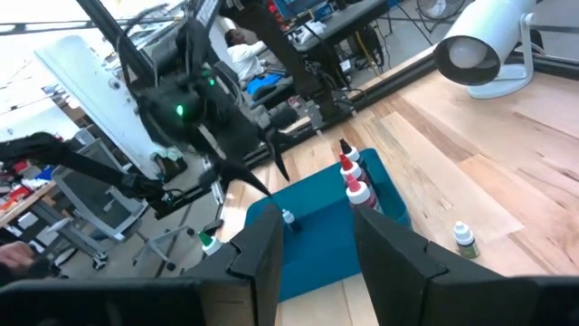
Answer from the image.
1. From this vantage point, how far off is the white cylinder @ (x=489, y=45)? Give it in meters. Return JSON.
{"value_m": 0.454}
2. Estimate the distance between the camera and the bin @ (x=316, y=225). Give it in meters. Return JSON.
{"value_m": 0.513}
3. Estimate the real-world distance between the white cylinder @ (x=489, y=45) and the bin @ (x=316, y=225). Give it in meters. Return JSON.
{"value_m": 0.401}
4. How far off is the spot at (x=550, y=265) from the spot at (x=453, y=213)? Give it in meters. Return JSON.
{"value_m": 0.115}
